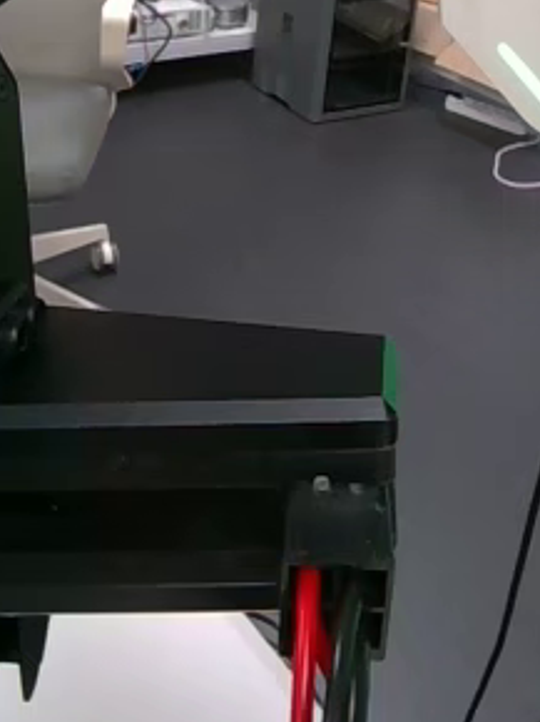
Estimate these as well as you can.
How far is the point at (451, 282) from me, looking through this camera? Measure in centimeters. 245.4 cm
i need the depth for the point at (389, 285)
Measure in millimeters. 2414 mm
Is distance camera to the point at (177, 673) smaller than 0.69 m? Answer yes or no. Yes
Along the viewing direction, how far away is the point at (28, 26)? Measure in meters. 1.684 m
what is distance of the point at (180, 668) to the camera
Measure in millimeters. 512 mm
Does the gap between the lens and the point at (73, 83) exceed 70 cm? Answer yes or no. Yes
